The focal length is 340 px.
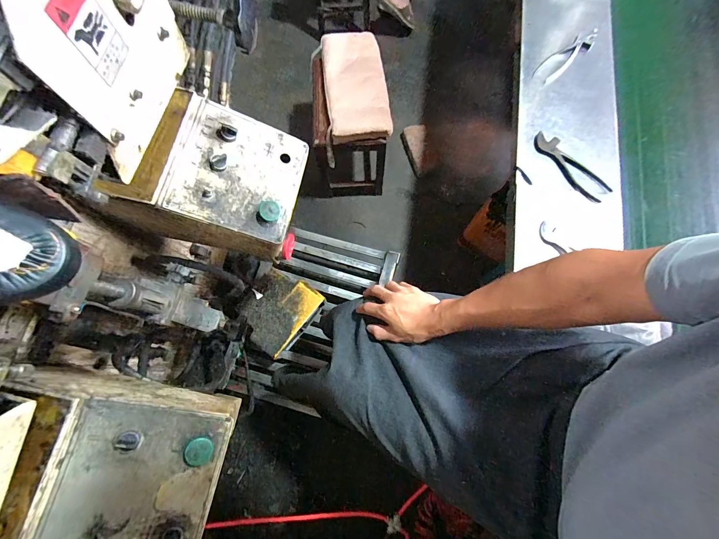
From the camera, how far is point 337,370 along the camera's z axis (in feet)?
1.99

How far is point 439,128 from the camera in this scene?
162.3 cm

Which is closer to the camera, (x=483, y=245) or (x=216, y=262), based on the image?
(x=216, y=262)

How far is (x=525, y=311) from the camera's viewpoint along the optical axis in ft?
1.39

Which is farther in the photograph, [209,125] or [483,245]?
[483,245]

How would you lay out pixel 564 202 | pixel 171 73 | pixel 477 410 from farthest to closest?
pixel 564 202
pixel 477 410
pixel 171 73

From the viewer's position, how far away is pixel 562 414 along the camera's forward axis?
1.619 ft

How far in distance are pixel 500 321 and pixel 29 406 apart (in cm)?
54.9

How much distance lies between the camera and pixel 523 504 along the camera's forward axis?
1.499ft

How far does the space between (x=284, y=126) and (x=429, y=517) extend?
1821 mm

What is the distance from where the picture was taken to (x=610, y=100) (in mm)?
837

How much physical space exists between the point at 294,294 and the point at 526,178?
0.68 m

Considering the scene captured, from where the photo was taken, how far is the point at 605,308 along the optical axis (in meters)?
0.35

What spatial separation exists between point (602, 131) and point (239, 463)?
1519 mm

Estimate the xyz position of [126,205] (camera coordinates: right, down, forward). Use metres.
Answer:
(-0.417, -0.115, 0.603)

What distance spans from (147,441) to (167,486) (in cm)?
7.9

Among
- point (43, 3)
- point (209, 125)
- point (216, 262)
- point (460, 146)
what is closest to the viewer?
point (43, 3)

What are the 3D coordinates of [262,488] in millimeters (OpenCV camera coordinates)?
(-351, 791, 1213)

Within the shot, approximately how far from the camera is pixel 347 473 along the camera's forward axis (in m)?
1.30

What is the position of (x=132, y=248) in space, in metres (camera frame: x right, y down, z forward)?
(-0.548, -0.050, 0.811)

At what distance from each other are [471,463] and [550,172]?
0.62m

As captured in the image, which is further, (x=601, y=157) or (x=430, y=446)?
(x=601, y=157)

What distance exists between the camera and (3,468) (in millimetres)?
324
